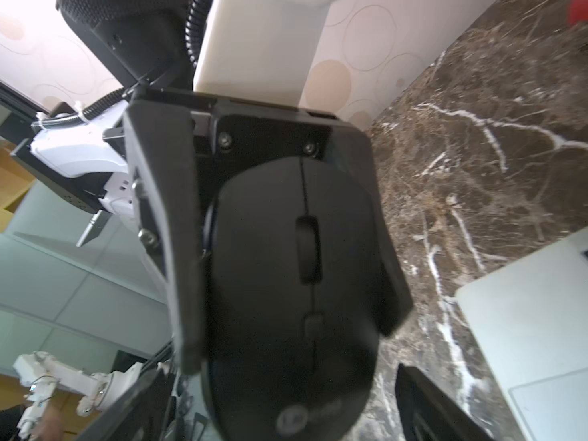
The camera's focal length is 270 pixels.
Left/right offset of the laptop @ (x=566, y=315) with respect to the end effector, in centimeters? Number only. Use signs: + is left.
-20.8

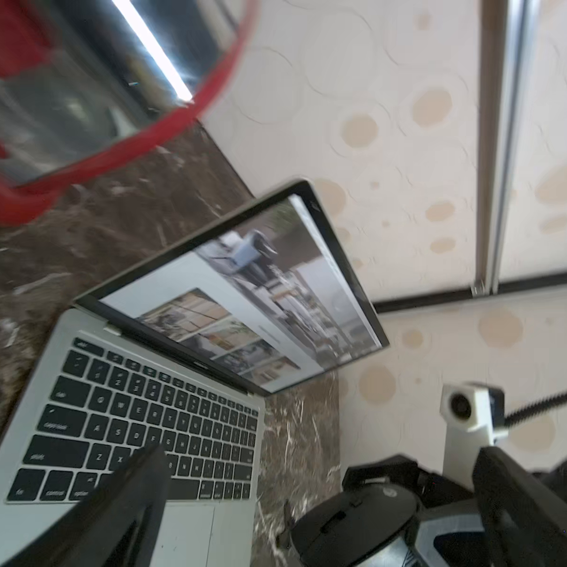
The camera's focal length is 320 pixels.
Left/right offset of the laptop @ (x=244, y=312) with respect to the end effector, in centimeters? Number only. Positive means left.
7.0

